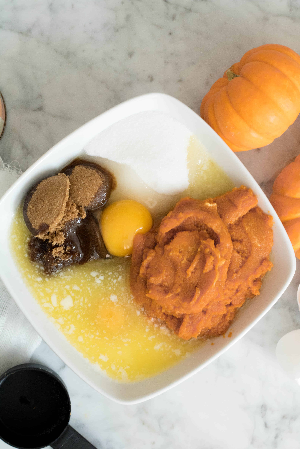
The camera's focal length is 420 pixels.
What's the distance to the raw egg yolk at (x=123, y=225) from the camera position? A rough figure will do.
~32 cm.

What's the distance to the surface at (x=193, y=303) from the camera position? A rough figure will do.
~30 cm.

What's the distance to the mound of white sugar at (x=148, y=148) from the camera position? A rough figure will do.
~31 cm.

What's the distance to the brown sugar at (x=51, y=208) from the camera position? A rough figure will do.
~30 cm.

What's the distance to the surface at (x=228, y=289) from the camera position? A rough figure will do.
~30 cm.

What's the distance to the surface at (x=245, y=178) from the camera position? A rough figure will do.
~31 cm.

